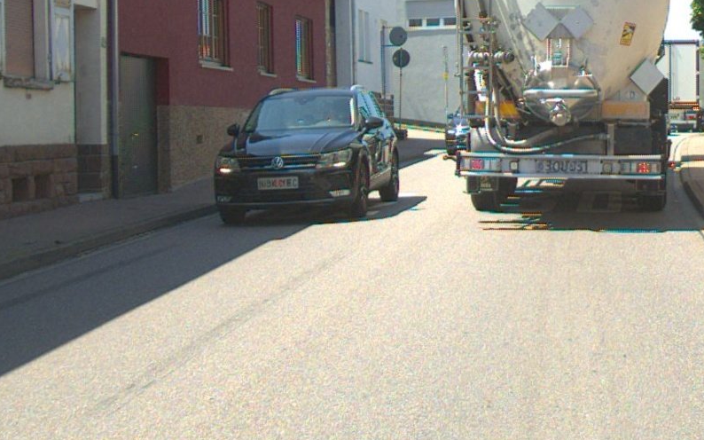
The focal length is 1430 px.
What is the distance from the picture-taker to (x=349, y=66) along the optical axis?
41693 mm

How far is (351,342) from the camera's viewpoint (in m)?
9.00

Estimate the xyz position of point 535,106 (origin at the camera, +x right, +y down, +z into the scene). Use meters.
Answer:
(2.05, -1.22, 16.04)

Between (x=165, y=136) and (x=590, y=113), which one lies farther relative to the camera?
(x=165, y=136)

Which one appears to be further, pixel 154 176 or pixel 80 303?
pixel 154 176

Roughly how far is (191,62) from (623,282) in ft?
50.9

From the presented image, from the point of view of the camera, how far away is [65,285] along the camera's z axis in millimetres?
12753

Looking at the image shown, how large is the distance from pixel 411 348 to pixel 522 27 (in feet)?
24.9

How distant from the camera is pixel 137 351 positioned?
29.7ft

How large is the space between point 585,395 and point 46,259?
27.2 feet

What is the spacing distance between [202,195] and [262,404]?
55.0 ft

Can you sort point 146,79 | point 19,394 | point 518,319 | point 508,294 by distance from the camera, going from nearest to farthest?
1. point 19,394
2. point 518,319
3. point 508,294
4. point 146,79

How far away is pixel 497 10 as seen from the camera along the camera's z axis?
15.6 meters

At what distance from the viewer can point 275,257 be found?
14.0m

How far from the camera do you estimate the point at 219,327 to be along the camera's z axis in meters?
9.65

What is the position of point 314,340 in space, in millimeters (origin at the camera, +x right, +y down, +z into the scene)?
(-218, 693, 8962)

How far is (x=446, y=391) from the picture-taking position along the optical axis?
741 cm

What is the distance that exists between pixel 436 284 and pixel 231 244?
4.72 m

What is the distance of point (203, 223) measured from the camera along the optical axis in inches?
741

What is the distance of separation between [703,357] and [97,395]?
3294 mm

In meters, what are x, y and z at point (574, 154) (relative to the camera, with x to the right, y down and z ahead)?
(2.41, -0.66, 15.46)

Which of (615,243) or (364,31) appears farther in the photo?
(364,31)

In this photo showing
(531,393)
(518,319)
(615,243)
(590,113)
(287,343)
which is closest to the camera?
(531,393)
